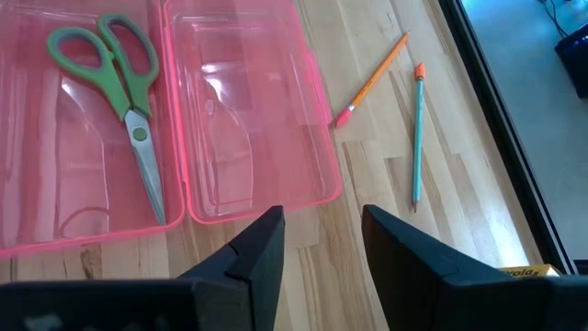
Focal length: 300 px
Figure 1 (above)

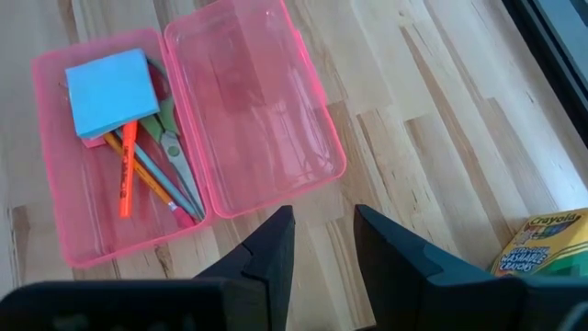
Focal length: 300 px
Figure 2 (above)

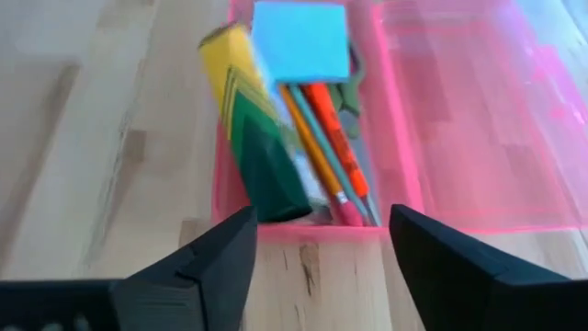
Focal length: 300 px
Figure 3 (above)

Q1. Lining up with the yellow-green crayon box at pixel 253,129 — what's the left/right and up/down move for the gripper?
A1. Left: 3.1 centimetres and up: 2.3 centimetres.

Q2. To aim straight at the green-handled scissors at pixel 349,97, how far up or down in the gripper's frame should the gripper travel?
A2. Up: 2.3 centimetres.

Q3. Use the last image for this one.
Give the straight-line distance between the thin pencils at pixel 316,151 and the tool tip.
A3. About 11.2 centimetres.

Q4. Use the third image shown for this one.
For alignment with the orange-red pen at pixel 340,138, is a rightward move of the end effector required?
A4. Yes.

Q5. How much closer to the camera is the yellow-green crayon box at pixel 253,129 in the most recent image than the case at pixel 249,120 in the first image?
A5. 15.3 centimetres.

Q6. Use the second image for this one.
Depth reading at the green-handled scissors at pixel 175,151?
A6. About 29.5 centimetres.

